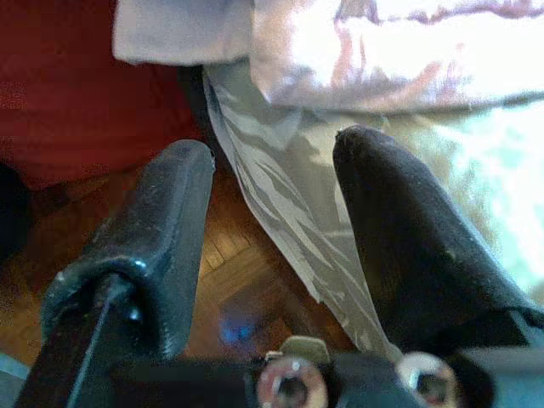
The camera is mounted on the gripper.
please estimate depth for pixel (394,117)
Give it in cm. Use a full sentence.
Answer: Pixel (394,117) sits 19.8cm from the camera.
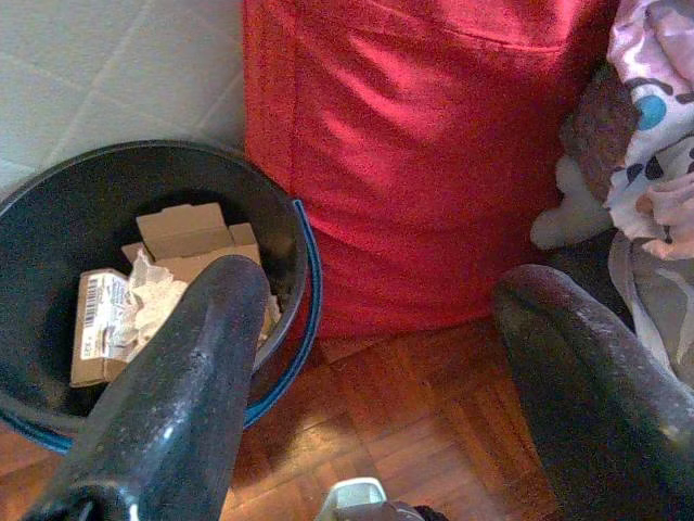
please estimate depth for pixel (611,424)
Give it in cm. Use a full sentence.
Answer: Pixel (611,424) sits 6.1cm from the camera.
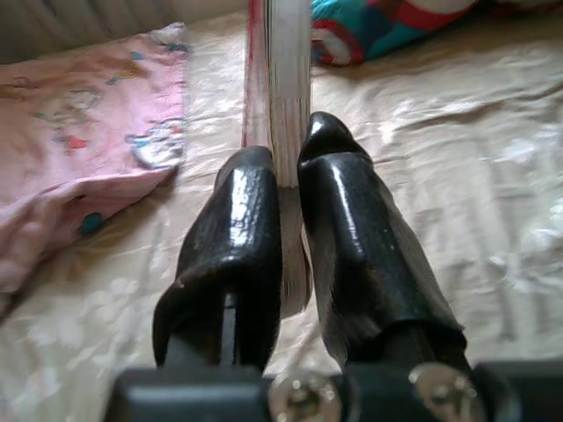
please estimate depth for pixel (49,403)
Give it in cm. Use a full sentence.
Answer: Pixel (49,403) sits 42.9cm from the camera.
